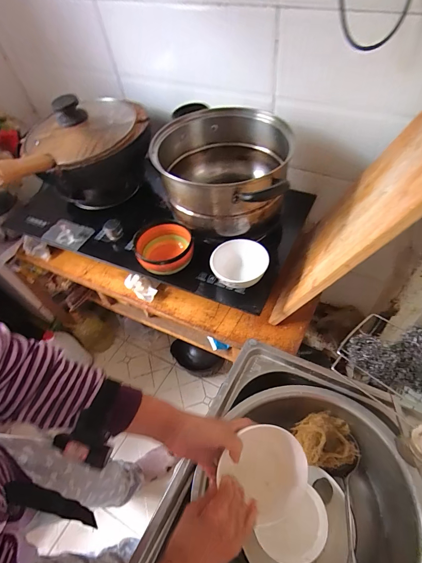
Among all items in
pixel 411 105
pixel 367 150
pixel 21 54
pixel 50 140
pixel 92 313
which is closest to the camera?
pixel 411 105

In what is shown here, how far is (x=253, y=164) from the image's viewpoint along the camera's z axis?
2.426 feet

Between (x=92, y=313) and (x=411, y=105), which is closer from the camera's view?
(x=411, y=105)

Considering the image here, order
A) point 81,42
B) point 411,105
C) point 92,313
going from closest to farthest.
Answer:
point 411,105 < point 81,42 < point 92,313

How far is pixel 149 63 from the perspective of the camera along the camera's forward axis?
0.815 m

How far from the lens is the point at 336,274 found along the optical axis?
487 mm

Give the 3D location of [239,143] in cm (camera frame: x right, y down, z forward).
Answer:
(6.8, -29.9, 72.1)

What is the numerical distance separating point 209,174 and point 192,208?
0.599 ft

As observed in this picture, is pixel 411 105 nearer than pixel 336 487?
No

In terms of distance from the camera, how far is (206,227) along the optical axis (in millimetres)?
618

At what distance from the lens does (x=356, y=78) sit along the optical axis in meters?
0.581

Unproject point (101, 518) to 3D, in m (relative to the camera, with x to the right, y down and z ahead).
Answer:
(-0.381, 0.841, 1.024)

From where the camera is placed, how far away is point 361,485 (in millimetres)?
524

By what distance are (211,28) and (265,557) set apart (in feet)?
3.231

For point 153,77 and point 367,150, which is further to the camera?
point 153,77

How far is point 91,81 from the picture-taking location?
3.162 feet

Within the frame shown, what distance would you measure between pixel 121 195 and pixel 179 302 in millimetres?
319

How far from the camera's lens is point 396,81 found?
563mm

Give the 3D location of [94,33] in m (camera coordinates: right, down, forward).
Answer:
(-0.276, -0.589, 0.836)

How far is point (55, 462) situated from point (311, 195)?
0.820 metres

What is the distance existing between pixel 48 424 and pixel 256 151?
65.3 centimetres

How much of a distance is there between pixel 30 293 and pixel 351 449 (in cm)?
124.4

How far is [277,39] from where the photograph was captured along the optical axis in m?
0.629
